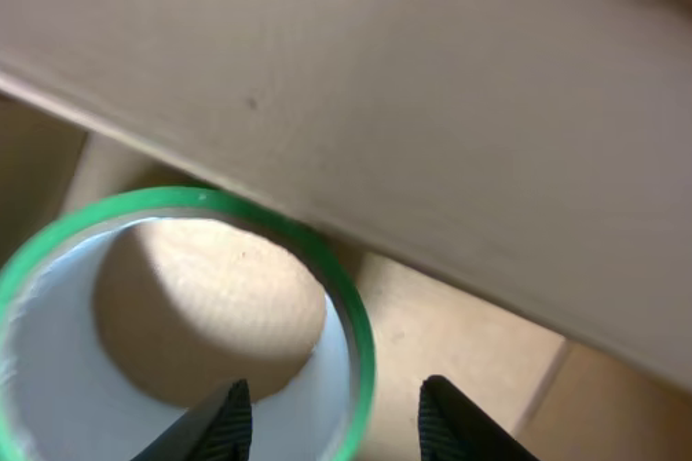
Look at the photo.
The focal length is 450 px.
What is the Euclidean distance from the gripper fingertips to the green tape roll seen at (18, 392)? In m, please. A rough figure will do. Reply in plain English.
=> From the fingertips, the distance to the green tape roll seen at (18, 392) comes to 0.07 m.
